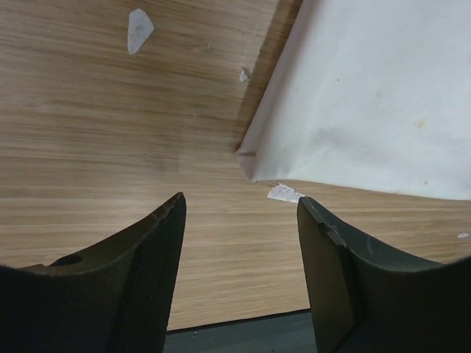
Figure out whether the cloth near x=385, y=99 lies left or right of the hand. right
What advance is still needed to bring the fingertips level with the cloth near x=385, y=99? 5.3 cm
